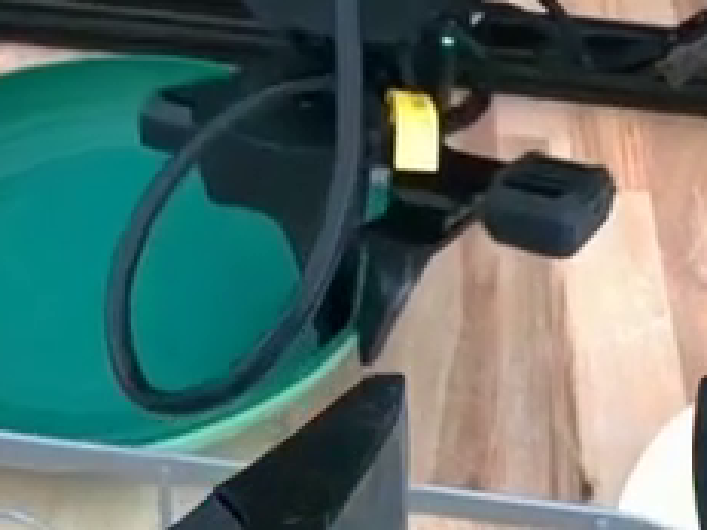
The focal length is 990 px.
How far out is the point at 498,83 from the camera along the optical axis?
60.6cm

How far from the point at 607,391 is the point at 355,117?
0.22 m

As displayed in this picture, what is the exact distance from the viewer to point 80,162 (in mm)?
526

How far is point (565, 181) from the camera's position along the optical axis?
33.3 cm

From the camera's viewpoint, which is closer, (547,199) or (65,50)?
(547,199)

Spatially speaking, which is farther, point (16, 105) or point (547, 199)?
point (16, 105)

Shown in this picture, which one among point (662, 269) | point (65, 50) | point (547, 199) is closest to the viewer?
point (547, 199)

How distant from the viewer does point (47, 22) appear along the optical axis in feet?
2.05

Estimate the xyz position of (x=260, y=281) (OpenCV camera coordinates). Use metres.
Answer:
(-0.043, 0.008, 0.473)

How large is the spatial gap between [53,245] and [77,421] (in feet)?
0.36

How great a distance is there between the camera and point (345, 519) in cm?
7.4

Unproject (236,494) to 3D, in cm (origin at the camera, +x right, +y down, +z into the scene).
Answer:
(-0.9, 1.8, 7.6)

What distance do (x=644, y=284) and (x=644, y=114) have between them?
0.503 feet

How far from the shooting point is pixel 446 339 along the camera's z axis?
1.516ft

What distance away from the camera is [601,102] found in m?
0.60

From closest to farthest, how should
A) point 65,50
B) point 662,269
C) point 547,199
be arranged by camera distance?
point 547,199 < point 662,269 < point 65,50

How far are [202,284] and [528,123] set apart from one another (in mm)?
231

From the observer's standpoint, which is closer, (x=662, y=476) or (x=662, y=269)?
(x=662, y=476)

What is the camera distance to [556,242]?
0.32 metres

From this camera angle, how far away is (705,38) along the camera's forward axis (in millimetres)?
567

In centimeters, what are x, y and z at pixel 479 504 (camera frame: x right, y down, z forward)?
(3.1, 5.8, 23.8)

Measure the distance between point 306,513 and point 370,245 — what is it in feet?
0.97

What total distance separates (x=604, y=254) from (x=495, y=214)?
0.20 m
